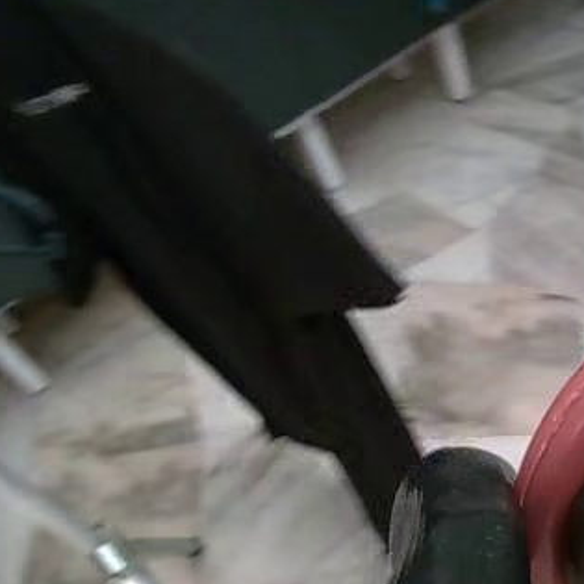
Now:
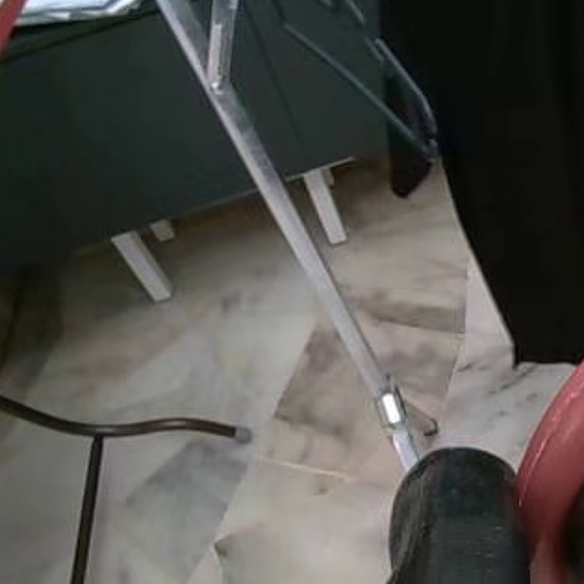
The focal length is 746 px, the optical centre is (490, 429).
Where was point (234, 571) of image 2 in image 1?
out of view
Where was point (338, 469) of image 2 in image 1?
out of view
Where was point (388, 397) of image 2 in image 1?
[105, 548]
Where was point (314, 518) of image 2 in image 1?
out of view
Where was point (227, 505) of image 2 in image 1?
out of view
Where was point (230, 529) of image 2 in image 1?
out of view
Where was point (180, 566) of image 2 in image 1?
out of view
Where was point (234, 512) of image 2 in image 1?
out of view
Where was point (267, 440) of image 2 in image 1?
out of view
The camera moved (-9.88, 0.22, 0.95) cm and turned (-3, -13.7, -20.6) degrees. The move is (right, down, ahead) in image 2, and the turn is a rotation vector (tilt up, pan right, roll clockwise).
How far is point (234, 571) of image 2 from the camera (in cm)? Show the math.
Same point in image 1: out of view, so can't triangulate
Depth by eye ~ 105.0 cm
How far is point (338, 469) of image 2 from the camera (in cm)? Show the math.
Same point in image 1: out of view, so can't triangulate
Depth by eye ~ 113.8 cm
